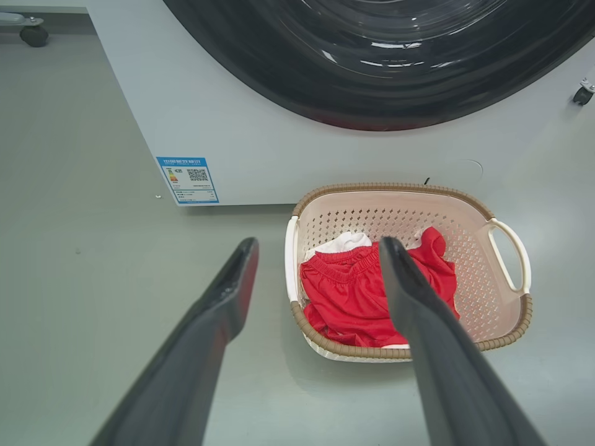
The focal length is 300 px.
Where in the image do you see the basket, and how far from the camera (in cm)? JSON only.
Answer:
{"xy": [393, 214], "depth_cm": 47.3}

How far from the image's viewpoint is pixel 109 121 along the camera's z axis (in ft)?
2.37

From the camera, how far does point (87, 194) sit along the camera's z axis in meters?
0.59

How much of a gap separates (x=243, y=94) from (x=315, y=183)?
188mm

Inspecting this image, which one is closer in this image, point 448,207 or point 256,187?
point 448,207

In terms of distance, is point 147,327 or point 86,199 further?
point 86,199

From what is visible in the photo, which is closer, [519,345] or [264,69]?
[264,69]

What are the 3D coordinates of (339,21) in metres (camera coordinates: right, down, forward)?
(0.045, -0.212, 0.319)

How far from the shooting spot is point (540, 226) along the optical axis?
2.083 ft

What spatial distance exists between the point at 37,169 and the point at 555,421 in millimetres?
1015

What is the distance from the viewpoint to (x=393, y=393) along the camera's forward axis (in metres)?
0.41

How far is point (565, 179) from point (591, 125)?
39.8 cm

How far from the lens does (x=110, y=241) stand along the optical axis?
0.53 meters

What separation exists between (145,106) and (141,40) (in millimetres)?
79

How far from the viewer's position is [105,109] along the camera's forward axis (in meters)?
0.75

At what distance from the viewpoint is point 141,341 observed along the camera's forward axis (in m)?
0.44

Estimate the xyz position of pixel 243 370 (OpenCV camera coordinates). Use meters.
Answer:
(-0.075, 0.209, 0.420)

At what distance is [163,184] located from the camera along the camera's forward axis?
61.7 cm
